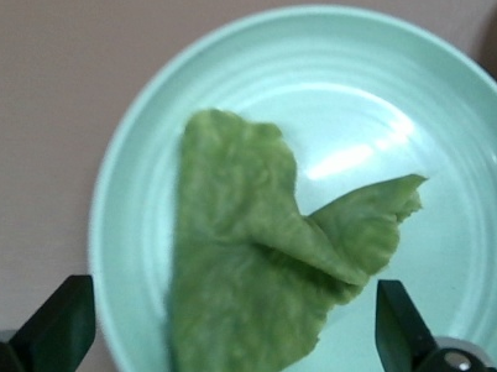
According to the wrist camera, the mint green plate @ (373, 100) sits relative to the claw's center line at 66 mm up.
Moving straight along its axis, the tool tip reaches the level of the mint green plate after 74 mm.
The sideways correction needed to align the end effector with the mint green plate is 62 mm to the right.
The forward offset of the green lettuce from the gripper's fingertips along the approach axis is 35 mm.
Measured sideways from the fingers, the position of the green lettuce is 9 mm to the right.
